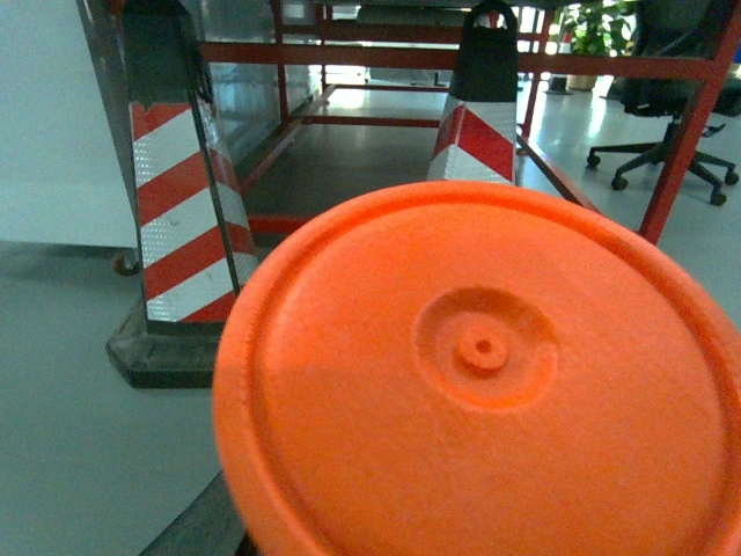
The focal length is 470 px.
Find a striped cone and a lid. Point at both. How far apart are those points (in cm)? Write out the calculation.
Striped cone: pixel (197, 248), depth ≈ 85.0 cm
Lid: pixel (467, 367), depth ≈ 7.6 cm
Offset in the image plane ≈ 35.6 cm
Depth offset = 85.0 - 7.6 = 77.4 cm
Distance = √(offset in the image plane² + depth offset²) = √(35.6² + 77.4²) = 85.2 cm
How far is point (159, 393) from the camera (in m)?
0.893
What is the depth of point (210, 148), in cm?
80.1
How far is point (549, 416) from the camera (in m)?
0.075
